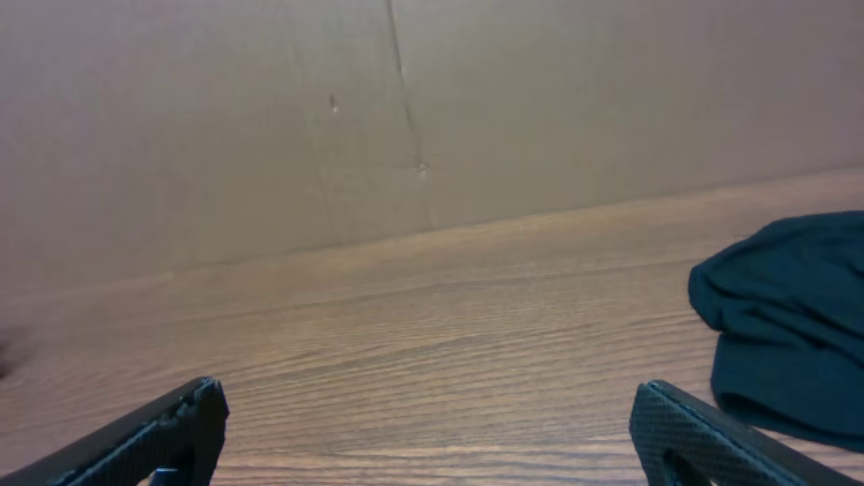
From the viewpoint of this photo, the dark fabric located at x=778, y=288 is 36.1 cm away.
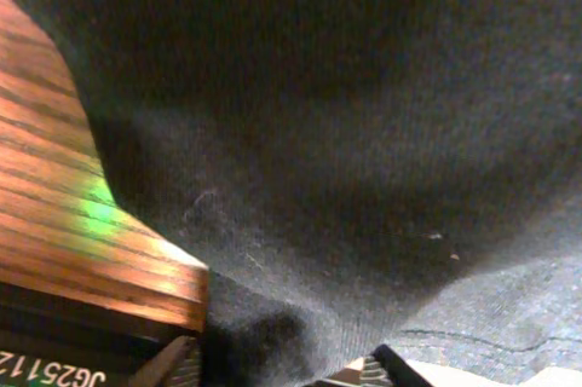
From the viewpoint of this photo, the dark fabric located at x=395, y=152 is 6.0 cm away.
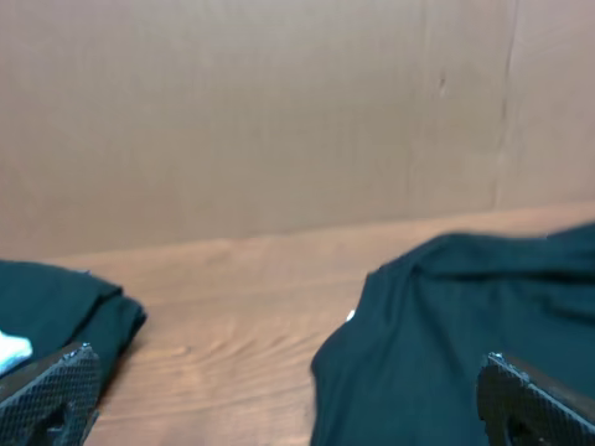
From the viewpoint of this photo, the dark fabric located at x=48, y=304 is 35.6 cm away.
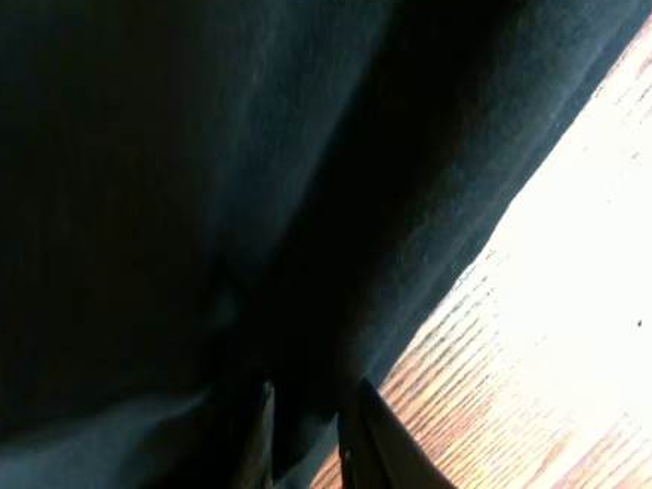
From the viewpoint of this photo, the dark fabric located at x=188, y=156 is 8.9 cm away.
